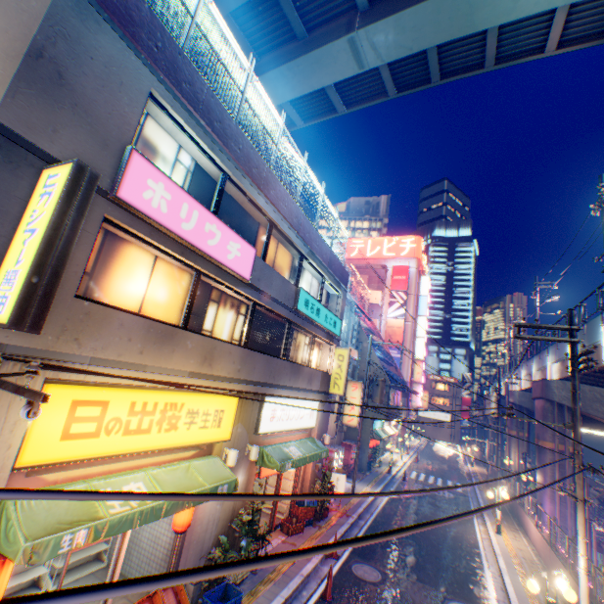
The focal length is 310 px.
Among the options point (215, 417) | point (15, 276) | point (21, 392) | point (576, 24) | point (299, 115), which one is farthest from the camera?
point (299, 115)

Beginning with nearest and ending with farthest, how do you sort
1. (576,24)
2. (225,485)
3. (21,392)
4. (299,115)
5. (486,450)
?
(21,392)
(225,485)
(576,24)
(299,115)
(486,450)

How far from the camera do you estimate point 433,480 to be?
2802 cm

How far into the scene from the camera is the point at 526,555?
15121mm

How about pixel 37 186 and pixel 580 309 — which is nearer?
pixel 37 186

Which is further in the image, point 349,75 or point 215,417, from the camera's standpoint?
point 349,75

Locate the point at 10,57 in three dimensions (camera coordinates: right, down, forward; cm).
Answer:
(-429, -360, 454)

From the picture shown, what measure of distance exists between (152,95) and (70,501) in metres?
8.02

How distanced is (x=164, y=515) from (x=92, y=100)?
8085 mm

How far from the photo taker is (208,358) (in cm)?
845

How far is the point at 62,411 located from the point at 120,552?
381 cm

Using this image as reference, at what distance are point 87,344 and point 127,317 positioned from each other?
2.88ft

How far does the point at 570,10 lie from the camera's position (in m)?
14.6

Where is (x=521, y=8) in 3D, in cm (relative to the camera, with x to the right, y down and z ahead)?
(946, -1269, 1354)

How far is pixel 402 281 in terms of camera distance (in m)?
50.5

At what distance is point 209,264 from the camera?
833 centimetres

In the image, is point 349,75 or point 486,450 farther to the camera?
point 486,450

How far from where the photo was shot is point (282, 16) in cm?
1678

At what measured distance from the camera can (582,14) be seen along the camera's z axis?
14672 millimetres

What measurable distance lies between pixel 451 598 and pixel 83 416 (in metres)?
13.3

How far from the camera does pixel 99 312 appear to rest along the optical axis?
5785 millimetres

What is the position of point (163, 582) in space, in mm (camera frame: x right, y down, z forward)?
(-459, 931, 1040)

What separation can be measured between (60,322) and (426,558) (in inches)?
644
